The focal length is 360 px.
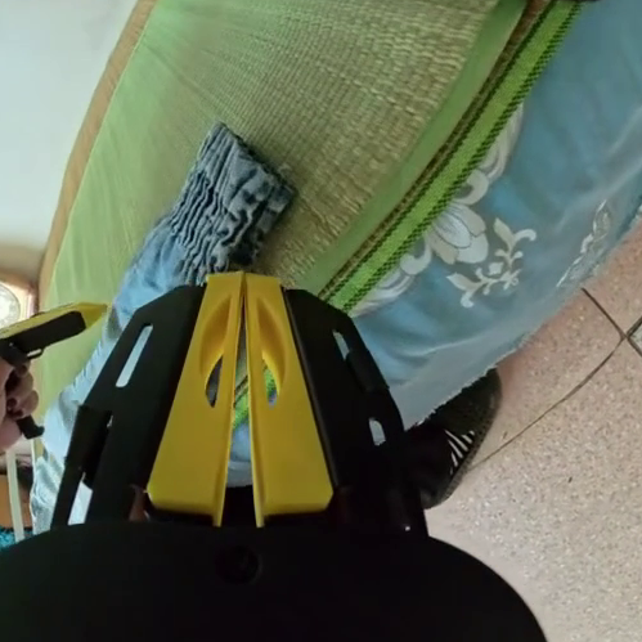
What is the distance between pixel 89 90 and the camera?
89.3 cm

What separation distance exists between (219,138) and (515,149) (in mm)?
249

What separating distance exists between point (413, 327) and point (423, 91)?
0.517 feet

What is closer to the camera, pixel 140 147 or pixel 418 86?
pixel 418 86

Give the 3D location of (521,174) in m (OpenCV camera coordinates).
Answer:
(0.128, -0.085, 0.198)

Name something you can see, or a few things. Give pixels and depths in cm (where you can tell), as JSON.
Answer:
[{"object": "blue floral bedding", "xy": [596, 148]}, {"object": "pants", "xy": [210, 225], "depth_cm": 29.7}]

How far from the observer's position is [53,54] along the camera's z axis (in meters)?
0.734

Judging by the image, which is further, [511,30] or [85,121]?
[85,121]

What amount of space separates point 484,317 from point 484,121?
15.0 cm

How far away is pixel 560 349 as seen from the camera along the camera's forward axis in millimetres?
729

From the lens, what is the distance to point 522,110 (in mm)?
170

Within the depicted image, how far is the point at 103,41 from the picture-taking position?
80.3 cm

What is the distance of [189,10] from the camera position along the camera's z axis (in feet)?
1.551

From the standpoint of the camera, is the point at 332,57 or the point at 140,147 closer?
the point at 332,57

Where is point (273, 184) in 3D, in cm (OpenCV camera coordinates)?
(-3.4, -10.2, 25.9)

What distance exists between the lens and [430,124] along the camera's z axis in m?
0.193

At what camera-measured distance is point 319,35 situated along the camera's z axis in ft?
0.850

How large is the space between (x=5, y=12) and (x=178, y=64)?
0.851 m
